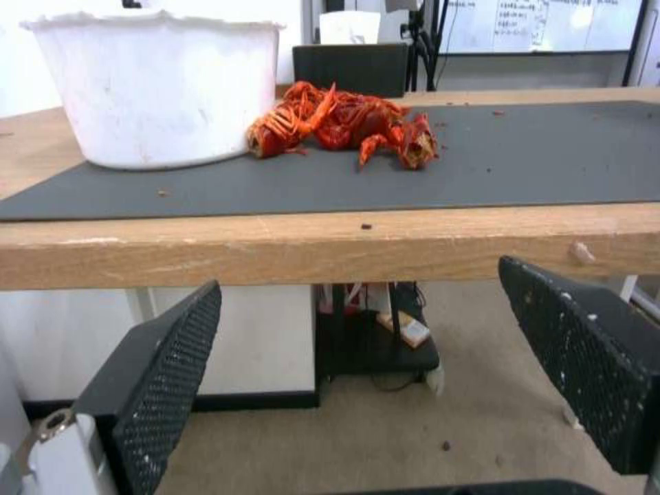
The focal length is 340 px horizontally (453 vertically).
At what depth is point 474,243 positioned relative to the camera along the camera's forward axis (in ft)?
0.60

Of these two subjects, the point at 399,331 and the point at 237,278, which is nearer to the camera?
the point at 237,278

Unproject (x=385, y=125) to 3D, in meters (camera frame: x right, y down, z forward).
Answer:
(0.051, -0.086, 0.307)

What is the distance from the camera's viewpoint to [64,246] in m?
0.19

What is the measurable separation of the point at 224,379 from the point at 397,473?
0.59m

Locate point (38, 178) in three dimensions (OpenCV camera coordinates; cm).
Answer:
(-24.7, -4.5, 27.9)

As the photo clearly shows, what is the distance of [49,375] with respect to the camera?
113.9 centimetres

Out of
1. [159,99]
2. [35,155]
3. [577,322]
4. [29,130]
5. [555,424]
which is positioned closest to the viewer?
[577,322]

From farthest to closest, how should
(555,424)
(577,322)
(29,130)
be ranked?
1. (555,424)
2. (29,130)
3. (577,322)

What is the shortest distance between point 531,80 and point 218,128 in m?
3.38

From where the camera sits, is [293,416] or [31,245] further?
[293,416]

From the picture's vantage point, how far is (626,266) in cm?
18.6

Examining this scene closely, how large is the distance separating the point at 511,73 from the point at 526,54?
8.91 inches

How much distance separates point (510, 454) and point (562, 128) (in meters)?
0.85

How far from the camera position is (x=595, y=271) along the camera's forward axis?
187mm

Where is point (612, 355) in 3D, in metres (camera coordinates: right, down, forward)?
(0.061, 0.017, 0.071)

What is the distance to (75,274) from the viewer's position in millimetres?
191

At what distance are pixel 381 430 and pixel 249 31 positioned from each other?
0.99 meters

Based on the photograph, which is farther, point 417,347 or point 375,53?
point 417,347

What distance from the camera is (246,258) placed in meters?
0.19

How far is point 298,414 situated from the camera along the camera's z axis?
1112 millimetres

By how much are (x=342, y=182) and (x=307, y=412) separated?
97.6 centimetres

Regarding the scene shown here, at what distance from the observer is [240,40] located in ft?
0.89
